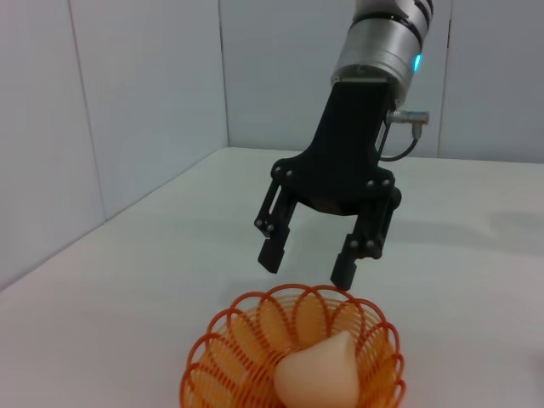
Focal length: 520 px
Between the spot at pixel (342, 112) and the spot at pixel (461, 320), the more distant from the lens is the spot at pixel (461, 320).
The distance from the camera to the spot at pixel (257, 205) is 71.3 cm.
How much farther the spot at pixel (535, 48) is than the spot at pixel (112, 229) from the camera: 14.1 cm.
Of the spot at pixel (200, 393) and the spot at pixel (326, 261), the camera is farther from the spot at pixel (326, 261).
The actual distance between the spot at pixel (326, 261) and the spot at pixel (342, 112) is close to 22.1 cm.
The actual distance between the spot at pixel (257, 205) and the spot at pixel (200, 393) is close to 40.2 cm.
